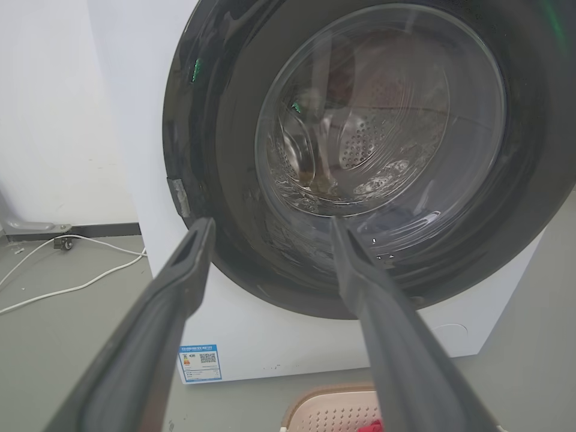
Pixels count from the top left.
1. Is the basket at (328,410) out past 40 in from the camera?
No
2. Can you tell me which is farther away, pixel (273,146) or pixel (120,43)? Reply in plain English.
It would be pixel (273,146).
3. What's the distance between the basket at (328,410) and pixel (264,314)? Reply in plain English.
My estimate is 6.8 in.
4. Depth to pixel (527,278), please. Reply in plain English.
33.9 in from the camera.
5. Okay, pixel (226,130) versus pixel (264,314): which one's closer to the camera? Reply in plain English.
Pixel (226,130), by the look of it.
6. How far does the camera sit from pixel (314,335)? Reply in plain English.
Around 21.5 in.
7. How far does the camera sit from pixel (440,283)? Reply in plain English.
Looks like 17.5 in.
